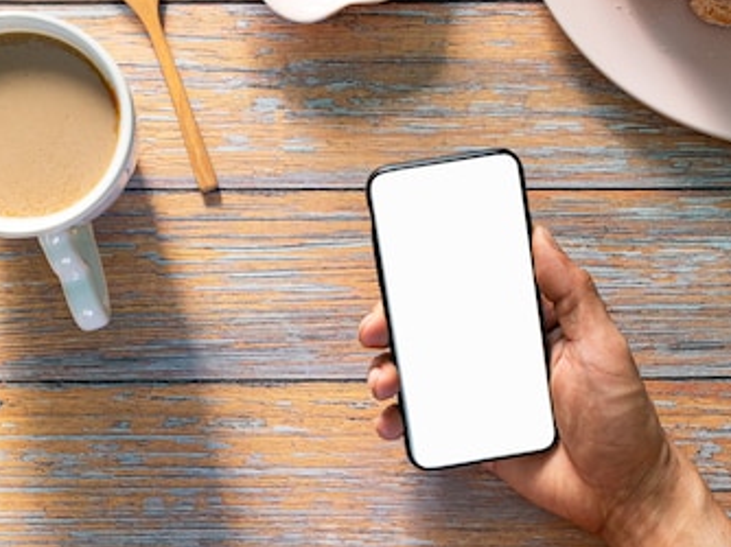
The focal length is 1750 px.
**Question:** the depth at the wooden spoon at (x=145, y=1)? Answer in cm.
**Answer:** 83.9 cm

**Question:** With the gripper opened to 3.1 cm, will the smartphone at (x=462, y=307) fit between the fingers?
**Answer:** no

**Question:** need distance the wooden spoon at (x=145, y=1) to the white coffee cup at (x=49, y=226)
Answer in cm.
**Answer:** 13.4 cm

